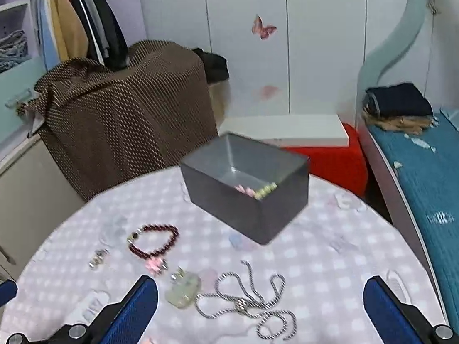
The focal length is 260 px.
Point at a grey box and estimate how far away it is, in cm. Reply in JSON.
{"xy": [233, 160], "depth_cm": 39.4}
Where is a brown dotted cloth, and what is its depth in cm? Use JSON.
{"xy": [113, 128], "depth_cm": 63.6}
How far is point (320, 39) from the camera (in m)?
1.062
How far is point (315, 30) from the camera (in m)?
1.034
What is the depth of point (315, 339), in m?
0.201
